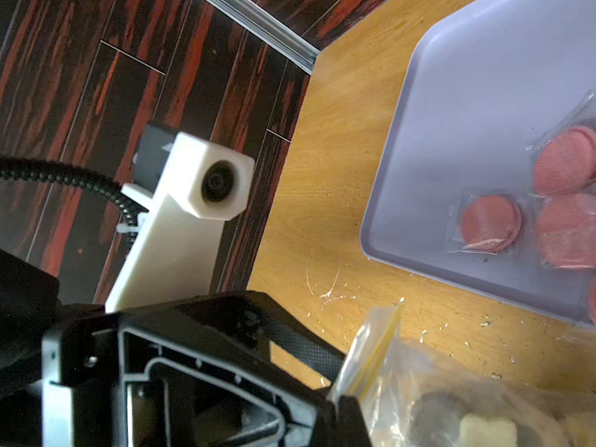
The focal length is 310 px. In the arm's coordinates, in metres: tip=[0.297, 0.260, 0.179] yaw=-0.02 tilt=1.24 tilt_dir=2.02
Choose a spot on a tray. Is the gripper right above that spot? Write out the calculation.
Tray: pixel (506, 67)
Where the gripper would land: (567, 430)
Error right in the picture ≈ 0.046 m (measured parallel to the ground, though from here the point appears left of the landing spot)
Error up in the picture ≈ 0.266 m
Picture right, in the arm's axes = (cos(yaw), sin(yaw)) = (cos(-0.02), sin(-0.02)) = (1.000, -0.020)
Picture up, in the arm's axes = (-sin(yaw), cos(yaw)) = (0.020, 1.000)
Move = error right × picture right + error up × picture up = 0.046 × (1.000, -0.020) + 0.266 × (0.020, 1.000) = (0.051, 0.265) m
New position = tip + move = (0.297, 0.260) + (0.051, 0.265) = (0.348, 0.525) m
Distance to move = √(0.051² + 0.265²) = 0.270 m
Lined up (within 0.02 m)? 0.270 ≥ 0.02, so no
